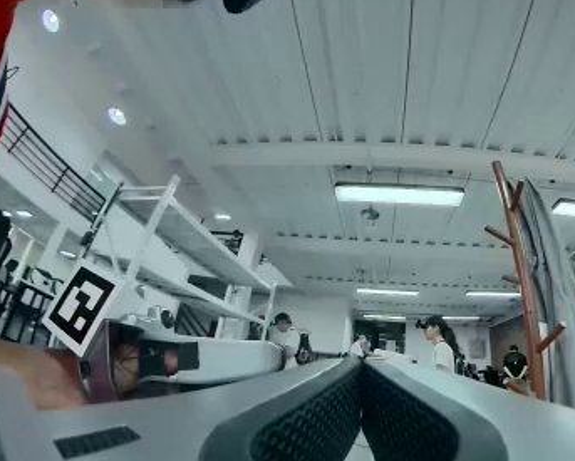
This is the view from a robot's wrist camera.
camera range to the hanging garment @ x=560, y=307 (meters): 0.3
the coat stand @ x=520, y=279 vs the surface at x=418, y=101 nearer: coat stand @ x=520, y=279
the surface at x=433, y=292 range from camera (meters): 4.1
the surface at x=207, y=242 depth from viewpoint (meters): 2.0
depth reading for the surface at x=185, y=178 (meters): 3.3
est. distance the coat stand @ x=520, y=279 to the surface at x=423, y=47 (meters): 1.5
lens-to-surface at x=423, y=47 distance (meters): 1.2
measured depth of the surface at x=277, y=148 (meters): 2.3
